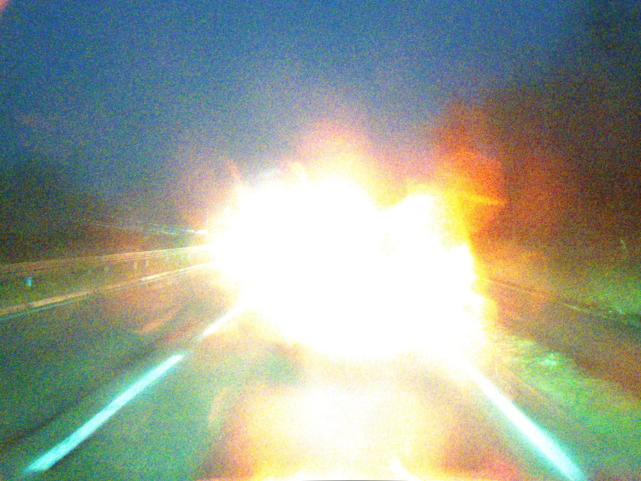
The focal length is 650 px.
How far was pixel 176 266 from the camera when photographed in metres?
24.0

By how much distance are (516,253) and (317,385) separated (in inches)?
911

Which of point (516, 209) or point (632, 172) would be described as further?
point (516, 209)

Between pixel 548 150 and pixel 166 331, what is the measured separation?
21.3 meters

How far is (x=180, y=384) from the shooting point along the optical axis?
6.71 m

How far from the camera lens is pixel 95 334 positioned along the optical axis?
31.3ft

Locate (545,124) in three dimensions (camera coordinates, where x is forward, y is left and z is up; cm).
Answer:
(3058, -1083, 531)

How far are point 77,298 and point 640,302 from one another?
12279 millimetres

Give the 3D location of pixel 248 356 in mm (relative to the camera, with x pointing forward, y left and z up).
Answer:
(7717, 844, -1304)

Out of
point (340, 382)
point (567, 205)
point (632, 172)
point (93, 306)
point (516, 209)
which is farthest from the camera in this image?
point (516, 209)

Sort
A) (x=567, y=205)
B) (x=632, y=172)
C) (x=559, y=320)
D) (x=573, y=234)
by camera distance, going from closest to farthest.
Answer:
(x=559, y=320), (x=632, y=172), (x=573, y=234), (x=567, y=205)

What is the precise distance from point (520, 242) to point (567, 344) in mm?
22541

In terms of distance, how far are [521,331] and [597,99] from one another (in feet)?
46.6

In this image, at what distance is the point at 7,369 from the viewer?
7.21m

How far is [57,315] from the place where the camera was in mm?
11577

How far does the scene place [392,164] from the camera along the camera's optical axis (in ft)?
23.4

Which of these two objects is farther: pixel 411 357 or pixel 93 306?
pixel 93 306

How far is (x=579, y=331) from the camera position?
9914 mm

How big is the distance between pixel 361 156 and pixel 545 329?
4.64 m

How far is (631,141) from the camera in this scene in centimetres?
1896

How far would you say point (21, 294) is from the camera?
1296cm

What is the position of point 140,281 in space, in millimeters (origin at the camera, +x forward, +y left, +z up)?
(19095, 5231, -1126)

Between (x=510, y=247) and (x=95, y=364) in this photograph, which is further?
(x=510, y=247)
